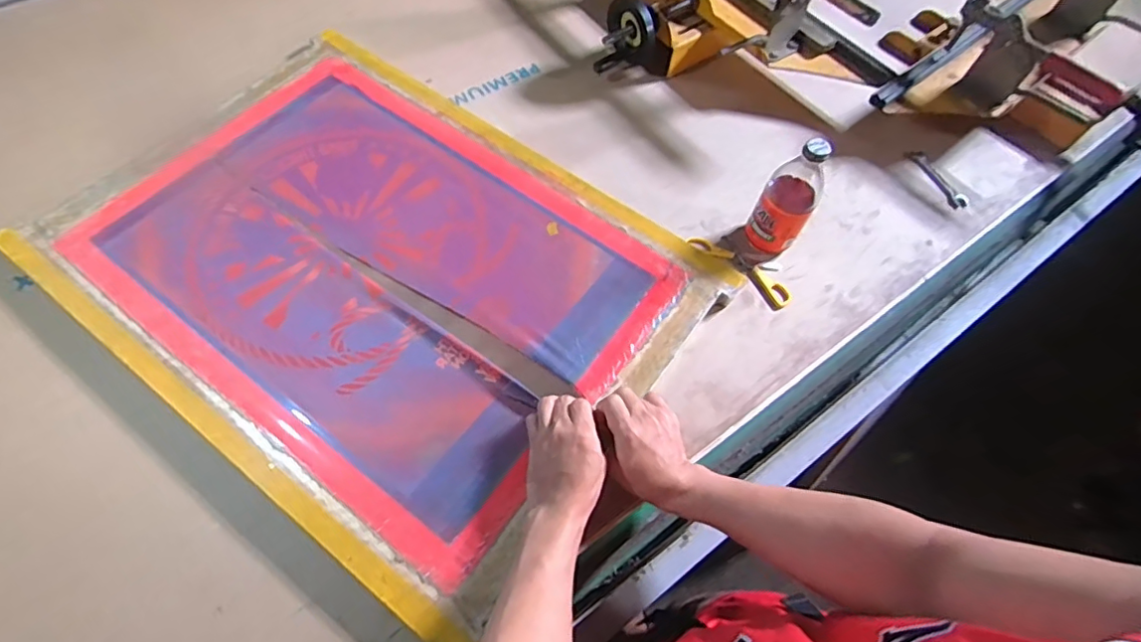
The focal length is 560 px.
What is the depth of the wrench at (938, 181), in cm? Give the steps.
Opposite edges: (909, 151), (965, 208)
Real span across the view ≈ 11.8 cm
Span in the image = √((965 − 909)² + (208 − 151)²) = 80 px
Distance from the camera = focal length × real span / span in the image = 560 × 11.8 / 80 = 82.6 cm
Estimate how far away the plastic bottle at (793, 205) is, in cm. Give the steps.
Opposite edges: (822, 137), (758, 252)
Real span across the view ≈ 16.4 cm
Span in the image = √((822 − 758)² + (252 − 137)²) = 132 px
Distance from the camera = focal length × real span / span in the image = 560 × 16.4 / 132 = 69.6 cm
